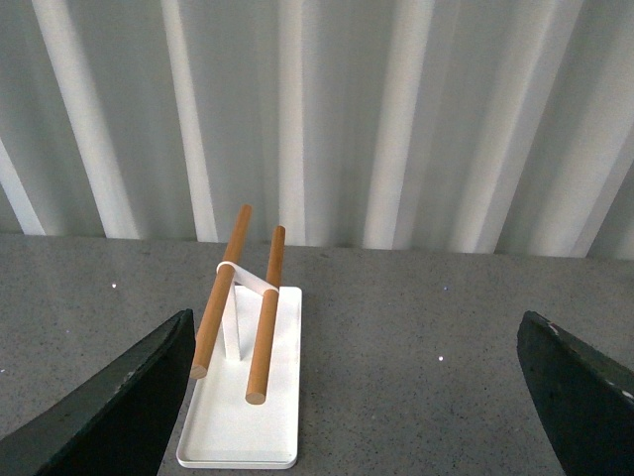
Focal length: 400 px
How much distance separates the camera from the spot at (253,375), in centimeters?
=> 29.8 cm from the camera.
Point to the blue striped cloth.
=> There isn't a blue striped cloth in this view.
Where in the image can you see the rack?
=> (247,396)
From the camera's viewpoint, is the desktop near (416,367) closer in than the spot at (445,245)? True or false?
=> true
